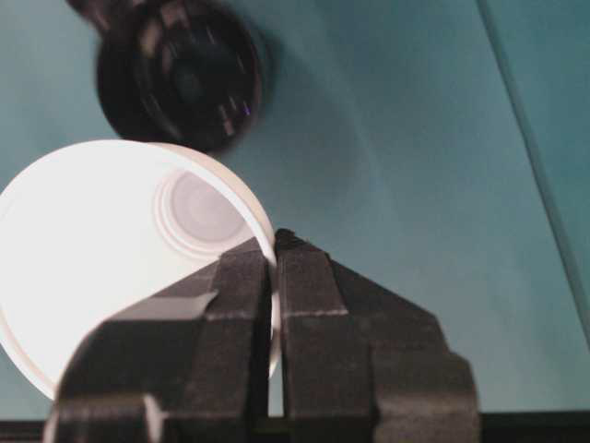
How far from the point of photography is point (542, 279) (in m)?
0.332

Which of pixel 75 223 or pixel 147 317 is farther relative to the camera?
pixel 75 223

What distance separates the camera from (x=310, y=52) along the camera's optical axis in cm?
30.6

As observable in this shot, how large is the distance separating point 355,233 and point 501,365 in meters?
0.117

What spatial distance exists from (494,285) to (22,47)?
0.287 m

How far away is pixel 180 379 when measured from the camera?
78mm

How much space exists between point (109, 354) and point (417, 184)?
260 millimetres

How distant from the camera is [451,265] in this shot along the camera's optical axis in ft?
1.094

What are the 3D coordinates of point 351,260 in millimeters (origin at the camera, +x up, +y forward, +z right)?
(-17, 337, 34)

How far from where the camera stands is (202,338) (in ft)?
0.290

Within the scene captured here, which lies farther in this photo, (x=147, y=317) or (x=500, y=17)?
(x=500, y=17)

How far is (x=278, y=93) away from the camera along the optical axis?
31.3cm

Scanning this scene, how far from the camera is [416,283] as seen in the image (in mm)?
338

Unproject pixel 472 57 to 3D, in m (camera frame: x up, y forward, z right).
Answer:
(0.087, 0.301, 0.091)

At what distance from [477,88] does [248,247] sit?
21.0 cm

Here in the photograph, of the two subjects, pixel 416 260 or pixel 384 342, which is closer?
pixel 384 342

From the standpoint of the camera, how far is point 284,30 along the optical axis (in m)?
0.304

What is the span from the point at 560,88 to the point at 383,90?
0.291ft

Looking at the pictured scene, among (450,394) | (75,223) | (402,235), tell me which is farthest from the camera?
(402,235)

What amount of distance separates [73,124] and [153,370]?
27.8 cm

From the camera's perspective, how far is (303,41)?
30.5cm

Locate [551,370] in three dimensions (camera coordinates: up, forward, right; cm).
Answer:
(-8.1, 34.7, 15.1)

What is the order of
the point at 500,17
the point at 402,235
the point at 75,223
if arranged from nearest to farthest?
the point at 75,223 < the point at 500,17 < the point at 402,235
